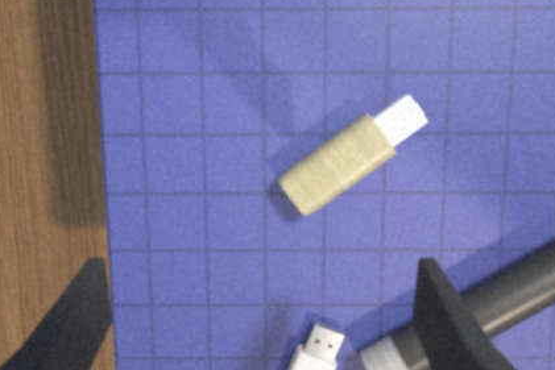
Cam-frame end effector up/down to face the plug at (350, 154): up
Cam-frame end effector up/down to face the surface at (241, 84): up
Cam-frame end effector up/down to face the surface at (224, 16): up
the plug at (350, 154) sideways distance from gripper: right 3 cm
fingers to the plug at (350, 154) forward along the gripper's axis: 6 cm
